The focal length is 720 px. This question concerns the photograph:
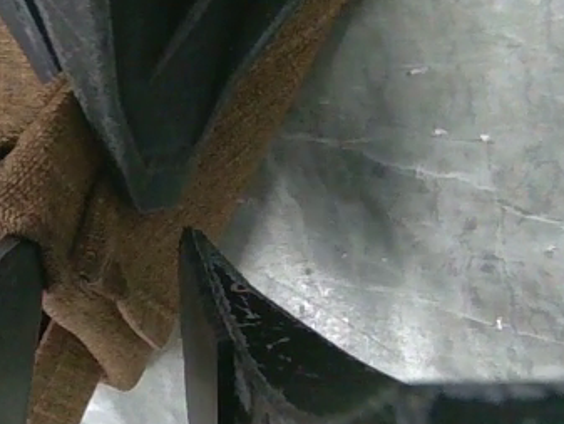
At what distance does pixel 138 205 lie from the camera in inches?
5.54

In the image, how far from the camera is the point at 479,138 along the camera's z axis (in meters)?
0.159

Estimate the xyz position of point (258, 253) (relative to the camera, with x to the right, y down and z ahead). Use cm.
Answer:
(-0.6, 1.0, 18.3)

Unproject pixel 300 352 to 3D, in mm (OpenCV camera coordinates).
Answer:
(2, 16, 87)

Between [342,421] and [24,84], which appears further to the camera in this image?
[24,84]

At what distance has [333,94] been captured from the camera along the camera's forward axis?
16.9cm

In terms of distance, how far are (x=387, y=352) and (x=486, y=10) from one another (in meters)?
0.077

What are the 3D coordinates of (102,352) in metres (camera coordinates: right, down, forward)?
(-0.042, 0.033, 0.168)

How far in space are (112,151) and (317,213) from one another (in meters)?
0.062

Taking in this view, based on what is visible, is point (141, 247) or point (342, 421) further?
point (141, 247)

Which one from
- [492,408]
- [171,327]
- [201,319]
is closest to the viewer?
[492,408]

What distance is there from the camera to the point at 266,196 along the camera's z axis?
0.180m

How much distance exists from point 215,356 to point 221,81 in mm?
66

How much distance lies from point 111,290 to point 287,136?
5.6 cm

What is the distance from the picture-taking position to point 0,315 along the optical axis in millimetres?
102

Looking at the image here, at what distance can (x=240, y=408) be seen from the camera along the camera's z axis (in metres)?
0.071

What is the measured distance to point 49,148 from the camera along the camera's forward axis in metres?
0.123

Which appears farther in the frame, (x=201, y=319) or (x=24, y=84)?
(x=24, y=84)

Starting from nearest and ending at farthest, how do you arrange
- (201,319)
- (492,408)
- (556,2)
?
(492,408) < (201,319) < (556,2)

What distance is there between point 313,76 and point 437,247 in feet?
0.152

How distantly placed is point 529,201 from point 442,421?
0.129 meters

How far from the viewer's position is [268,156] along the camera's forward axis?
178 millimetres

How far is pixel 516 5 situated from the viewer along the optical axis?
152mm
